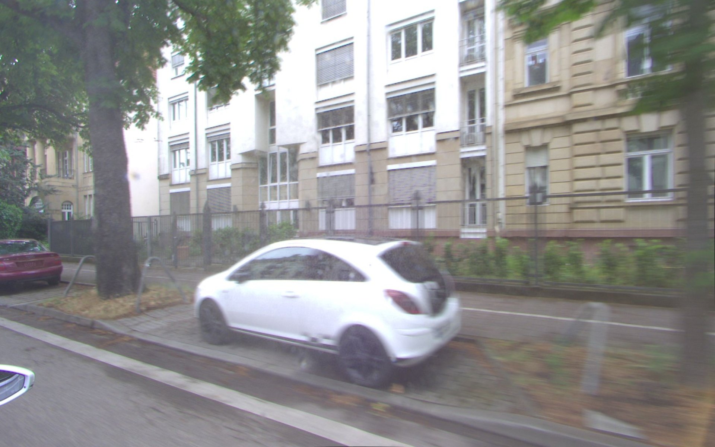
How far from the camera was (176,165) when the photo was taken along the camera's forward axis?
2414cm

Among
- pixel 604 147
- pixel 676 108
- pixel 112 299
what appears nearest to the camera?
pixel 676 108

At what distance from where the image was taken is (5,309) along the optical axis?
25.1 feet

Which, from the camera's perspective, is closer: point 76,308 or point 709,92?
point 709,92

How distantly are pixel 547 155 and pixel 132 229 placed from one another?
41.0 ft

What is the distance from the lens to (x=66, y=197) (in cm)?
2973

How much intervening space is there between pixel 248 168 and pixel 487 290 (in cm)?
1594

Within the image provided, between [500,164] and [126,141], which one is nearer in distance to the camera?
[126,141]

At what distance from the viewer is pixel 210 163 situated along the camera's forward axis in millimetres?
21893

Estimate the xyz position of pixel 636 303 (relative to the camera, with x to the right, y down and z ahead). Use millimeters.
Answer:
(4859, 1231, 6369)

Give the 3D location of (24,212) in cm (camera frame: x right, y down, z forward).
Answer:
(-2206, -116, 2414)

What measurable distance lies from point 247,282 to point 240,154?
16947mm

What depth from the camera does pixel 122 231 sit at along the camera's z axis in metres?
7.43

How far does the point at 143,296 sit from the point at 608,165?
13.1m

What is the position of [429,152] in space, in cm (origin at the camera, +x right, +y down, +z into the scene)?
(290, -301, 1476)

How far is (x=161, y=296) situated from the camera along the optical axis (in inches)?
291

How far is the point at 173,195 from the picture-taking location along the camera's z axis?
77.9ft

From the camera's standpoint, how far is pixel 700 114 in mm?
2949

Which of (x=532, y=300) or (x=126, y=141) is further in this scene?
(x=126, y=141)

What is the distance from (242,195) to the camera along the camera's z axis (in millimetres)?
20196

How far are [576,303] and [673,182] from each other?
717 centimetres

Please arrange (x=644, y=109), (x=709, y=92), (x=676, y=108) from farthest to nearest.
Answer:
(x=644, y=109), (x=676, y=108), (x=709, y=92)

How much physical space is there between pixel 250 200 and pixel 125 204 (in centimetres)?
1280
